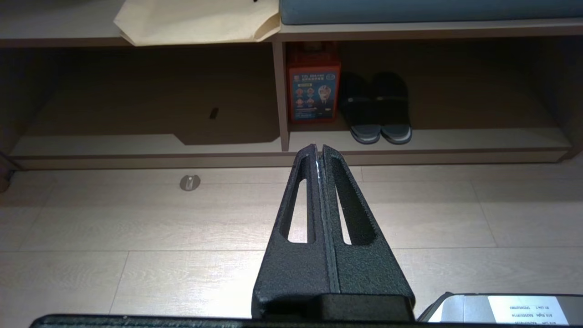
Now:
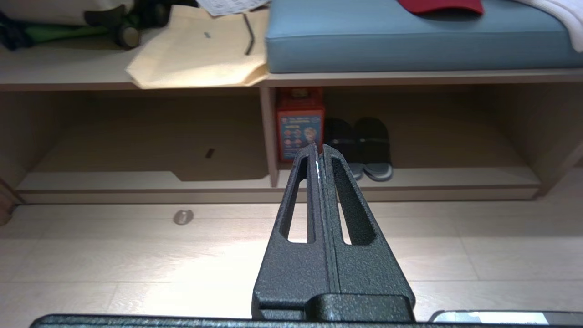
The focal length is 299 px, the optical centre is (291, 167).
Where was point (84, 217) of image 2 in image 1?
[86, 183]
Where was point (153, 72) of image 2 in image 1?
[146, 25]
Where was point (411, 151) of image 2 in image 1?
[431, 111]
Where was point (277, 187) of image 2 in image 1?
[288, 151]
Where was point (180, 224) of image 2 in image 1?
[187, 190]
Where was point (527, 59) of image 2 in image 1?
out of view
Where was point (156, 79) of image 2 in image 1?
[151, 34]
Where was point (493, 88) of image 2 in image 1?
[527, 37]
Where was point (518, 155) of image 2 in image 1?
[548, 114]
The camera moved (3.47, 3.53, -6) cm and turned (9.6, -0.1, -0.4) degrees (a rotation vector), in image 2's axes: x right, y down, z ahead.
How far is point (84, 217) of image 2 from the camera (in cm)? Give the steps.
Match in image 1: (86, 183)
Lens distortion: small
With the camera's turn undone = (86, 183) rotated by (-9.6, 0.1, 0.4) degrees = (82, 233)
Shift in y = 233 - 217 = 16 px
Pixels from centre = 233 - 167 = 66 px
Depth = (focal length · move down - pixels from centre · move ahead) / shift = (299 · 3.53 - 66 · (-6)) / 16 = (1055.47 - (-396)) / 16 = 1451.47 / 16 = 90.7 cm
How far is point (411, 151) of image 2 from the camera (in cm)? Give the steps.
Match in image 1: (431, 111)
Lens distortion: small
With the camera's turn undone = (431, 111) rotated by (-9.6, 0.1, 0.4) degrees = (430, 163)
Shift in x = 430 - 411 = 19 px
Pixels from centre = 430 - 291 = 139 px
Depth = (focal length · move right - pixels from centre · move ahead) / shift = (299 · 3.47 - 139 · (-6)) / 19 = (1037.53 - (-834)) / 19 = 1871.53 / 19 = 98.5 cm
